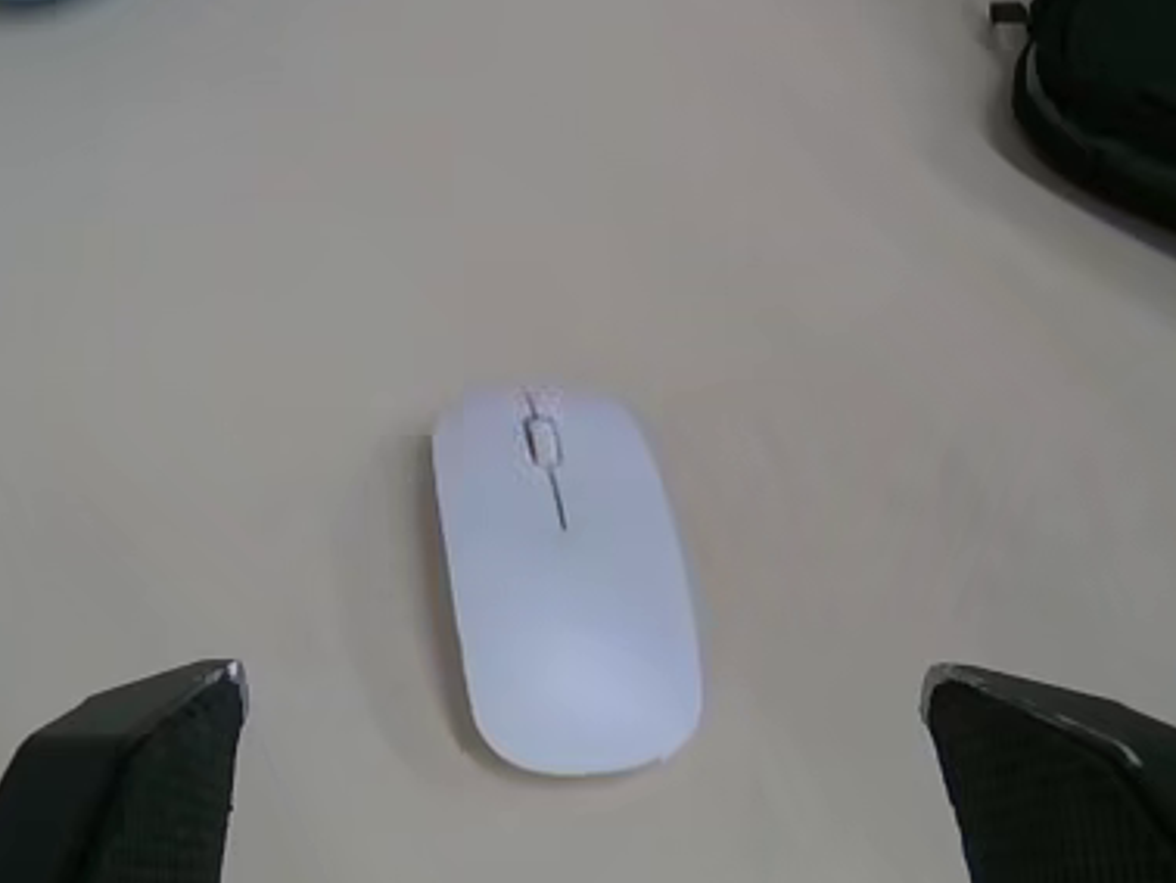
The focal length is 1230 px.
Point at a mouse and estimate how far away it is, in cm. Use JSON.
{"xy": [558, 586], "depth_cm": 27.9}
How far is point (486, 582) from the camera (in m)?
0.278
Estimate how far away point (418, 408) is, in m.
0.320
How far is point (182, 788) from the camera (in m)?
0.086
